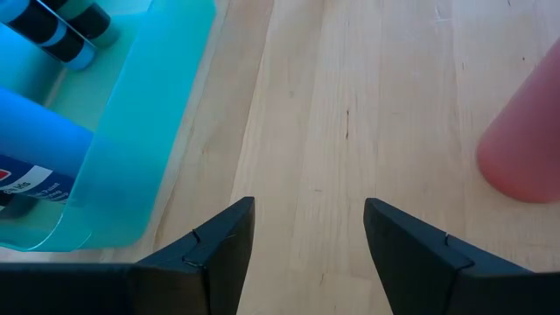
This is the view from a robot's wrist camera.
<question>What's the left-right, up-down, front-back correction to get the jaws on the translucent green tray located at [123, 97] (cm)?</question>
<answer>Left 10.6cm; up 3.3cm; forward 7.5cm.</answer>
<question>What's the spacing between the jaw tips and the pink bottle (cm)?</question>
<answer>9.9cm.</answer>
